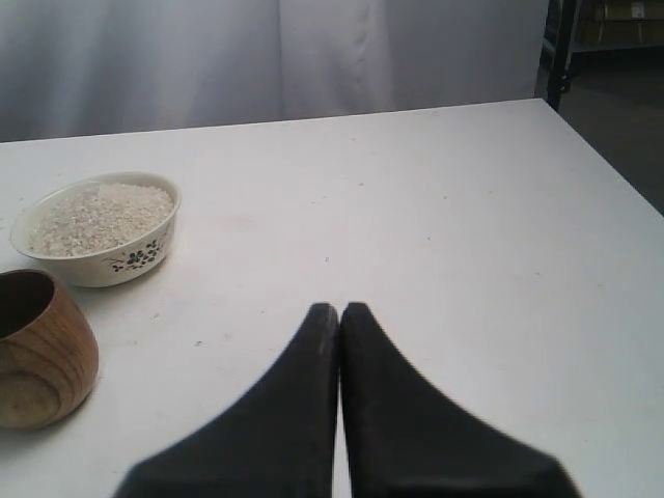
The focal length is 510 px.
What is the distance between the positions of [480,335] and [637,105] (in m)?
2.366

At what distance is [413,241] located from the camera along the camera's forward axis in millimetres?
441

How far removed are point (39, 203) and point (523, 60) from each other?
71.7 centimetres

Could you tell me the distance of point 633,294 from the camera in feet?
1.226

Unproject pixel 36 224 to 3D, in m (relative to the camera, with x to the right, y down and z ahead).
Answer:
(-0.237, -0.003, 0.414)

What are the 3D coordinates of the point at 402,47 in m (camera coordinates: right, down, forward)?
(0.108, -0.279, 0.790)

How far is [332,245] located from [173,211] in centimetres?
13.4

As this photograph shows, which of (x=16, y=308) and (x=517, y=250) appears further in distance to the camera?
(x=517, y=250)

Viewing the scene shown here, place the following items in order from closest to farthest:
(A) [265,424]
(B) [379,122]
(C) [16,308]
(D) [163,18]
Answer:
1. (A) [265,424]
2. (C) [16,308]
3. (B) [379,122]
4. (D) [163,18]

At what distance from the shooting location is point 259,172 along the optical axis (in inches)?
22.19

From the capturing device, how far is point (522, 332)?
1.145 feet

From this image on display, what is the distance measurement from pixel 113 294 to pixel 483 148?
16.06 inches

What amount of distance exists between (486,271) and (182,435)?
9.78 inches

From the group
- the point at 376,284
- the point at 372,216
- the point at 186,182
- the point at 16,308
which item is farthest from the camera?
the point at 186,182

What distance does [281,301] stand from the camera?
387 mm

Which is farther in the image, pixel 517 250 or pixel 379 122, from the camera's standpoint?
pixel 379 122

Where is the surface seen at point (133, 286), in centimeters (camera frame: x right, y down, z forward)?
(-15.9, 4.7, 41.3)

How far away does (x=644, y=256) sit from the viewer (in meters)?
0.406

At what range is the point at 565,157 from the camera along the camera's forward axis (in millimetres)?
547

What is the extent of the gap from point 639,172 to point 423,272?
5.713 ft

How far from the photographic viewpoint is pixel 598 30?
2486 mm

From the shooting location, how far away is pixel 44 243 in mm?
400

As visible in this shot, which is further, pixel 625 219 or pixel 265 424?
pixel 625 219
